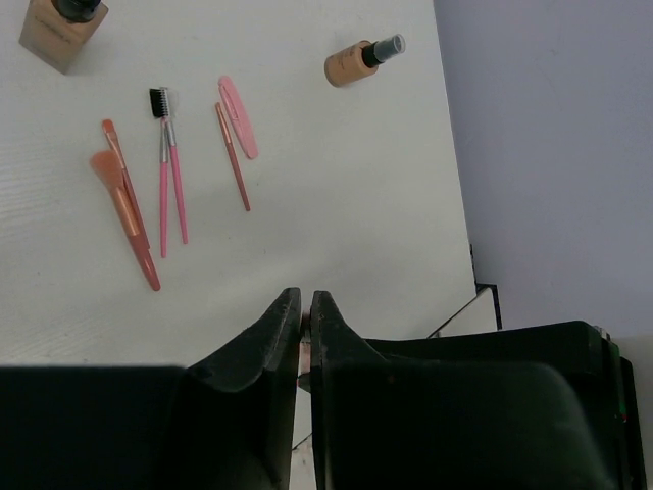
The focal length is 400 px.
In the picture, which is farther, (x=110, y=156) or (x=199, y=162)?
(x=199, y=162)

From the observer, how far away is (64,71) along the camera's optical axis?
28.2 centimetres

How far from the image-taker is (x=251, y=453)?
0.07m

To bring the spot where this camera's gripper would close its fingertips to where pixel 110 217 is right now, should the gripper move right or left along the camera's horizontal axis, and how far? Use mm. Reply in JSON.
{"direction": "left", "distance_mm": 160}

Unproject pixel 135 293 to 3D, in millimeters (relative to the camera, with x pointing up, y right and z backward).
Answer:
(-34, -153, -324)

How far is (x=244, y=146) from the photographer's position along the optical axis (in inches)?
15.10

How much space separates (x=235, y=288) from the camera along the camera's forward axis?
0.39 metres

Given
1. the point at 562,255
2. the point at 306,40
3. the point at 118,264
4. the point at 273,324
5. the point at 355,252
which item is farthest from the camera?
the point at 562,255

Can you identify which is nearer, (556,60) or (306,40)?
(306,40)

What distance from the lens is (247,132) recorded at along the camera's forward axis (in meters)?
0.38

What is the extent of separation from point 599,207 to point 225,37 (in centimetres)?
56.5

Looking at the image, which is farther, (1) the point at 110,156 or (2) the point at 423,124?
(2) the point at 423,124

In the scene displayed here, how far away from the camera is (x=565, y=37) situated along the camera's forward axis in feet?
1.80

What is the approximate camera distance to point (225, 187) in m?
0.38

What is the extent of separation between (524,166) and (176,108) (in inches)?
21.45

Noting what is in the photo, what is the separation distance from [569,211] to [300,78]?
1.535 ft

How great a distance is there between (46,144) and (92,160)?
0.03 meters

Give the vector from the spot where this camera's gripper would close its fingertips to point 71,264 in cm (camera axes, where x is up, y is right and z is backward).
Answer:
(0.7, -18.0, -14.4)

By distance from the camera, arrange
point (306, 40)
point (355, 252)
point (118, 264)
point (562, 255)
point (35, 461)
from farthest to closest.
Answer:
point (562, 255) > point (355, 252) > point (306, 40) > point (118, 264) > point (35, 461)

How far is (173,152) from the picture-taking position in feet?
1.11

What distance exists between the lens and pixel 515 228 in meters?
0.69

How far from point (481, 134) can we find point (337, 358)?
684mm

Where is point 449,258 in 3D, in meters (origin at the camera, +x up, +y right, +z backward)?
(-0.012, 0.206, -0.646)

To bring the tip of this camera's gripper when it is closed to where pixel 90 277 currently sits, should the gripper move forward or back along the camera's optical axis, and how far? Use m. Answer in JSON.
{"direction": "forward", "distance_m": 0.152}

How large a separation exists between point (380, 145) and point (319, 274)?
0.19 metres

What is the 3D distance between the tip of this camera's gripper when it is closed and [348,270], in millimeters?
342

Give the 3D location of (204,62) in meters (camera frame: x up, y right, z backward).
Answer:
(0.169, -0.106, -0.356)
